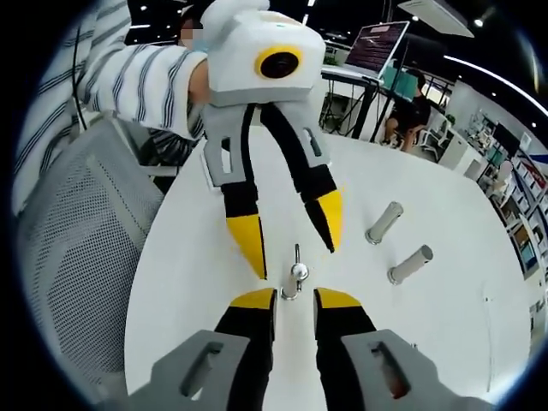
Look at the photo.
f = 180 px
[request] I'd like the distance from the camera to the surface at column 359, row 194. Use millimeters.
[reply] About 286 mm from the camera.
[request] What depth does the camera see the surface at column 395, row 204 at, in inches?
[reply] Roughly 7.2 in from the viewpoint.
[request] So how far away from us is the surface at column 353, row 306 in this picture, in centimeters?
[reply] Roughly 7.6 cm from the viewpoint.
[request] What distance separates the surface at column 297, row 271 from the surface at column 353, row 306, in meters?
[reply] Best guess: 0.053 m.
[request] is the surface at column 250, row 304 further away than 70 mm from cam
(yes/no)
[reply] yes
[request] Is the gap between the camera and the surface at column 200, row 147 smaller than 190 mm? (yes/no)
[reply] no
